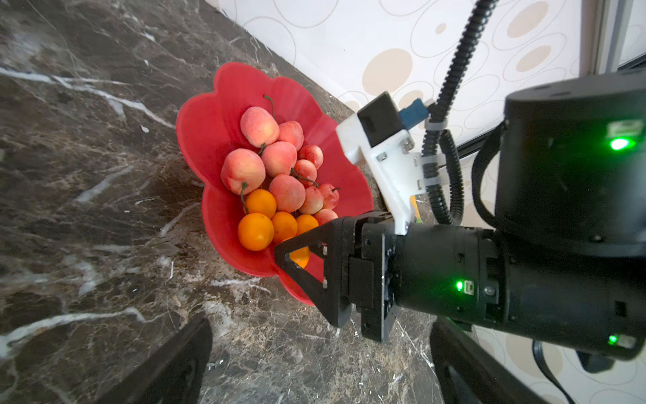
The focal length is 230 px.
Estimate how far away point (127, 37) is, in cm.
21.9
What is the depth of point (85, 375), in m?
0.134
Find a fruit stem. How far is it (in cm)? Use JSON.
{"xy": [245, 184], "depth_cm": 21.6}
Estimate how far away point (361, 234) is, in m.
0.134
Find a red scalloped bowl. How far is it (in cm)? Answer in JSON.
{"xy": [209, 135], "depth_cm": 20.7}
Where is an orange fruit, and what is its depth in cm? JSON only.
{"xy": [254, 226], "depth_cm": 20.1}
